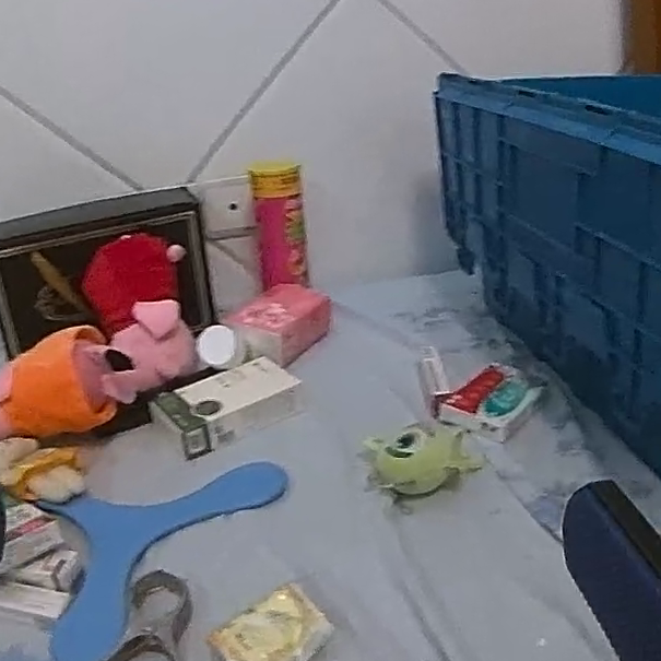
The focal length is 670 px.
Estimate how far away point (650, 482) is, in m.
0.492
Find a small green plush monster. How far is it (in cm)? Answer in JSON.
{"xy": [415, 462], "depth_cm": 52.4}
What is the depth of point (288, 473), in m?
0.591
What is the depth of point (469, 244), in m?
0.746
